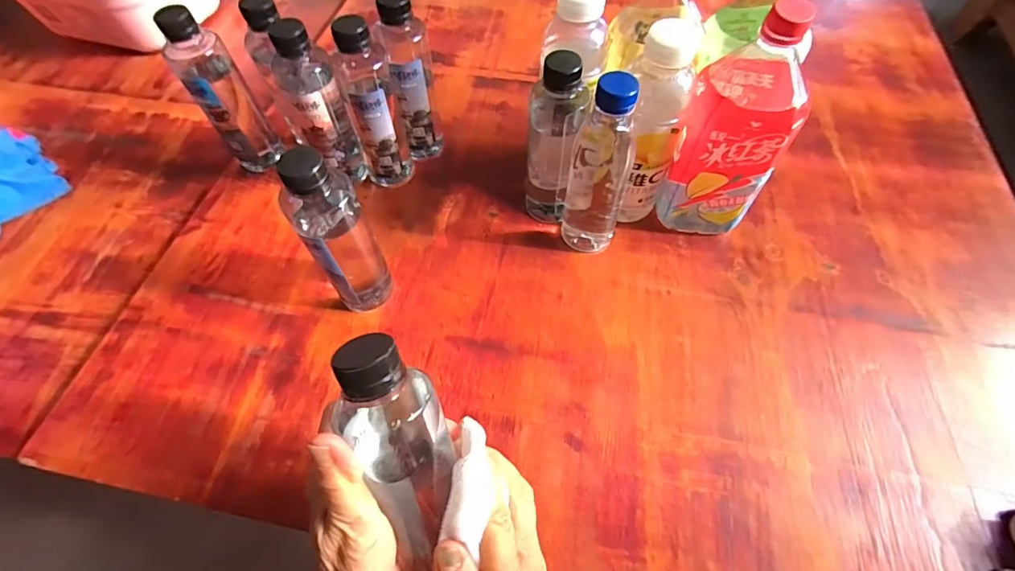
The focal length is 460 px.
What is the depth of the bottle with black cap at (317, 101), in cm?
47.2
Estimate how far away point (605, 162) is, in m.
0.396
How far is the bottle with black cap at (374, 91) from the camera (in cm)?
47.7
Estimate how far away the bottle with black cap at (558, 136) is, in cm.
44.9
